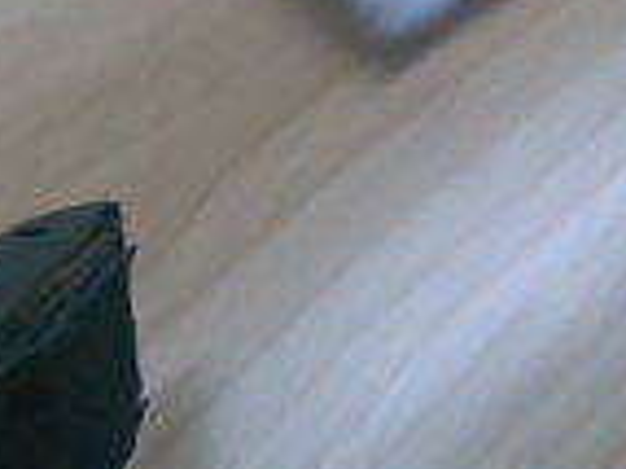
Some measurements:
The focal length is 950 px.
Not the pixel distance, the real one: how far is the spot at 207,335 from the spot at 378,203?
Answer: about 30 mm
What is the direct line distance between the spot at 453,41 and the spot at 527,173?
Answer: about 25 mm
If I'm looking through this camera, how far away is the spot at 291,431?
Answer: about 118 mm
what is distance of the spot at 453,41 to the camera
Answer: about 145 mm
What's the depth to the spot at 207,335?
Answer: about 124 mm
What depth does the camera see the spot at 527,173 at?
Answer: about 134 mm
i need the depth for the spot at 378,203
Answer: about 132 mm
